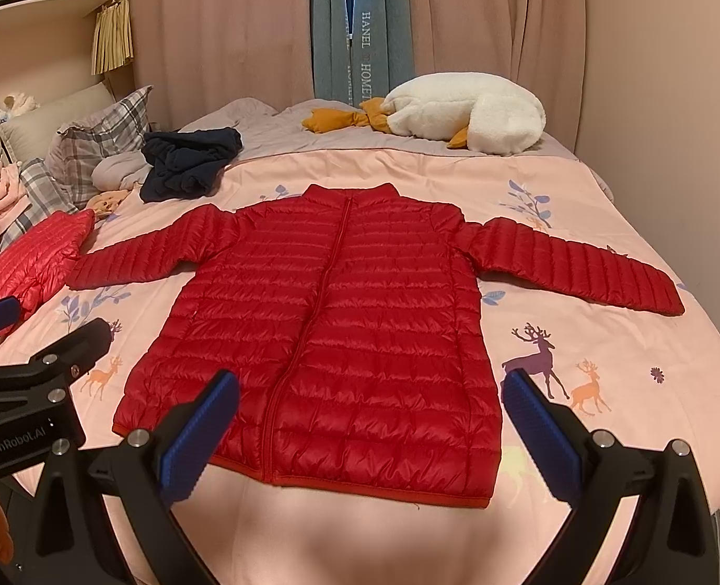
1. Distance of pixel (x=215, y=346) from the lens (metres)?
Approx. 0.336 metres.
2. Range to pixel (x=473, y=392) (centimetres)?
Approx. 28.3 centimetres.
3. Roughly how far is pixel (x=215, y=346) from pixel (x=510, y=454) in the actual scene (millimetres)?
Approx. 326 millimetres.
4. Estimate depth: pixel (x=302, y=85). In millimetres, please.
Approx. 1233 millimetres.
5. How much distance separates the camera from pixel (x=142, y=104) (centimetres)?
Approx. 99.8 centimetres.
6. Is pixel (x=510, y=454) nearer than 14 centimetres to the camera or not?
No.
